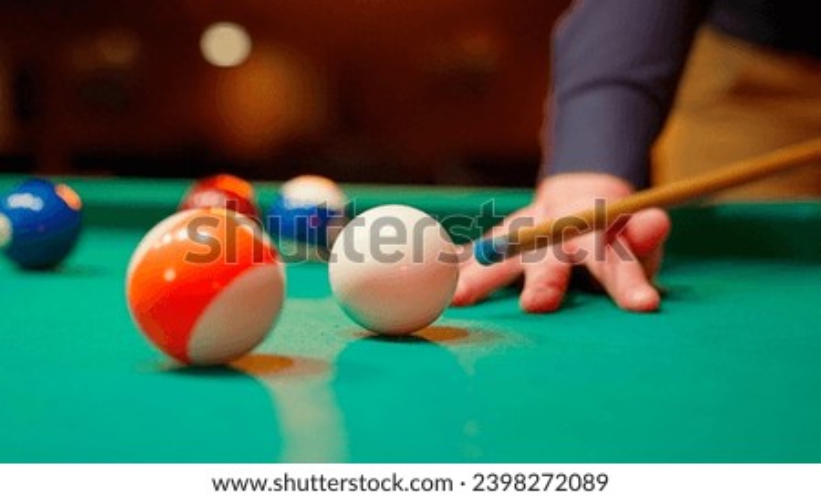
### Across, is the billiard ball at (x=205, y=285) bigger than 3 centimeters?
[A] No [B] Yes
[B]

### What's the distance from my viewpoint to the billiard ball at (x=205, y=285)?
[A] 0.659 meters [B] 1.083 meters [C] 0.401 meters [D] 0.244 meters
[A]

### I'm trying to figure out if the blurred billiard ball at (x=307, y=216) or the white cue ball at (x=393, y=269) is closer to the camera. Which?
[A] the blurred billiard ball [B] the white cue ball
[B]

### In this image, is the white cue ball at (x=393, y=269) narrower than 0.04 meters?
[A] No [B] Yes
[A]

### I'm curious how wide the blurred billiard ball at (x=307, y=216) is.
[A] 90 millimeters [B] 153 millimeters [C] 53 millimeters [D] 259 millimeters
[C]

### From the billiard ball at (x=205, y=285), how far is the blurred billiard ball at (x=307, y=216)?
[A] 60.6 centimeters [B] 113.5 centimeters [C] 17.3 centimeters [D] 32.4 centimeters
[D]

